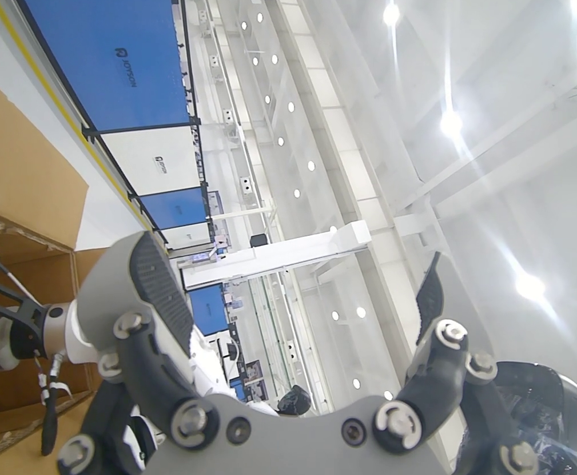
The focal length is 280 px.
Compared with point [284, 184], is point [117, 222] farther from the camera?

no

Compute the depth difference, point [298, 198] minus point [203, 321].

That's about 1.15 m.

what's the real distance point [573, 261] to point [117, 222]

~5.44 m

